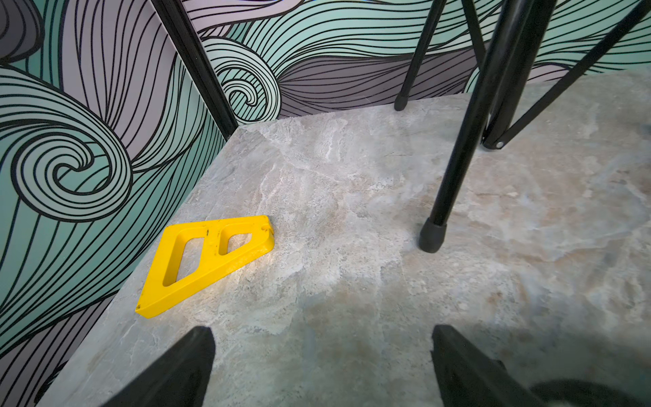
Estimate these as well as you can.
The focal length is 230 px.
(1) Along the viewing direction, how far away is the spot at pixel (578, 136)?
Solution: 25 cm
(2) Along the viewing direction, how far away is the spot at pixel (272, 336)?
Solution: 18 cm
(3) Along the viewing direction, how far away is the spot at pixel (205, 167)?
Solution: 43 cm
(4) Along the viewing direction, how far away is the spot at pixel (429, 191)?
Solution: 24 cm
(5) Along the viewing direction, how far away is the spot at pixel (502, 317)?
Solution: 15 cm
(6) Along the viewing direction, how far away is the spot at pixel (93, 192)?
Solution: 27 cm
